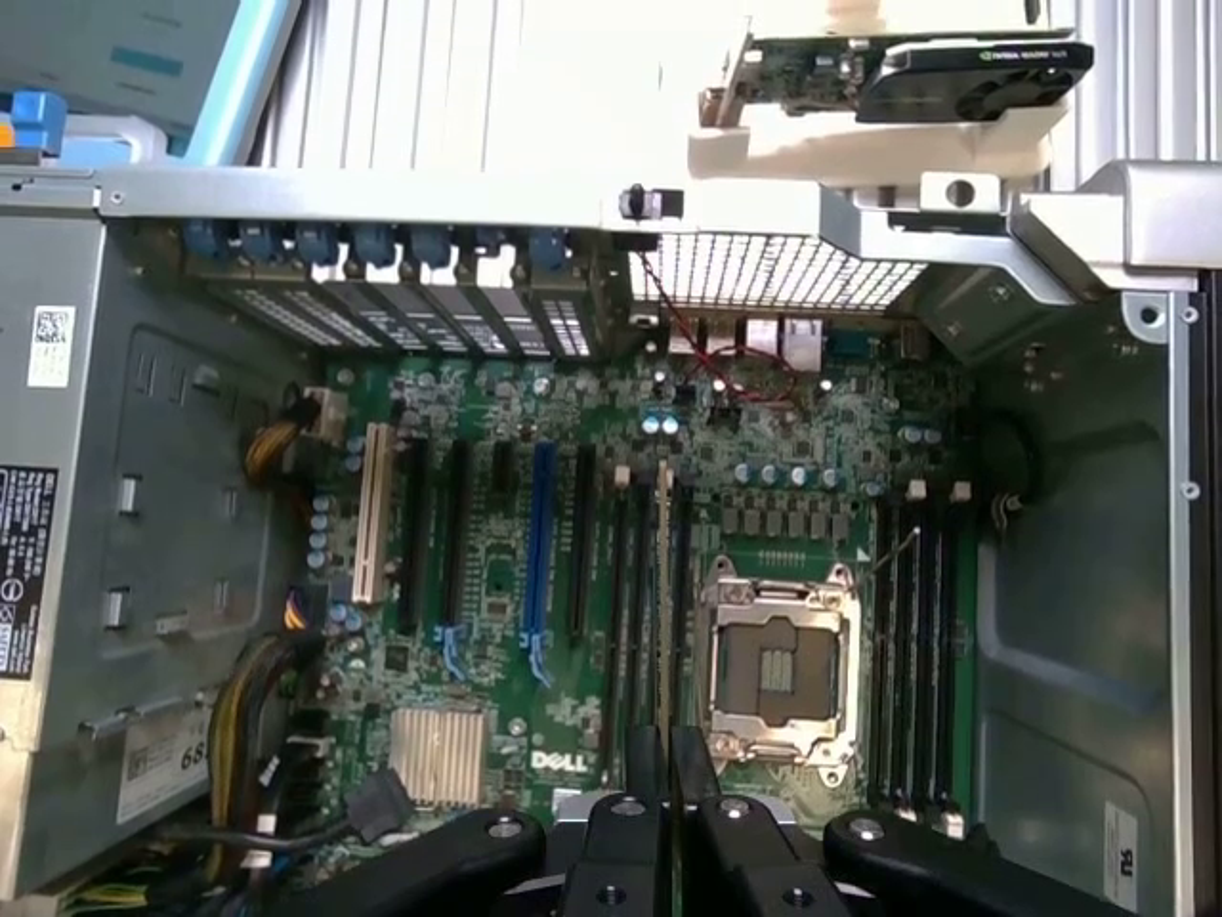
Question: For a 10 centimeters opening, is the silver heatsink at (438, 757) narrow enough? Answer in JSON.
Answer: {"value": true}

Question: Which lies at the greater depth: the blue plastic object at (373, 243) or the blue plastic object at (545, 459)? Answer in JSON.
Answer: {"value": "blue plastic object at (545, 459)"}

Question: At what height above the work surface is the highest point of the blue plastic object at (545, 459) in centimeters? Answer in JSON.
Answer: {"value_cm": 1.5}

